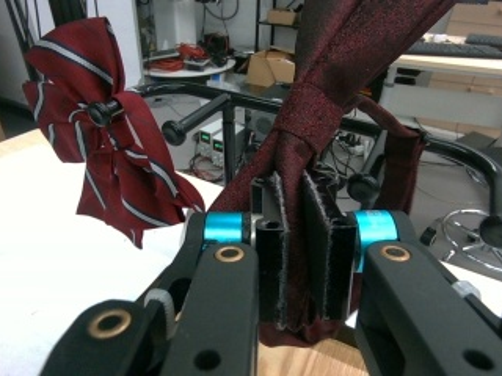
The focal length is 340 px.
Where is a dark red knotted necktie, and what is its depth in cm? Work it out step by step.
Location: (137, 195)
Edge pixels: (48, 34), (151, 228)
Span in the image = √((151 - 48)² + (228 - 34)²) = 220 px
Real span ≈ 12.4 cm
Distance = focal length × real span / span in the image = 340 × 12.4 / 220 = 19.2 cm
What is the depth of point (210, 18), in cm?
308.7
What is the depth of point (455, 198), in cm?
160.4
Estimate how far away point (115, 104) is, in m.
0.181
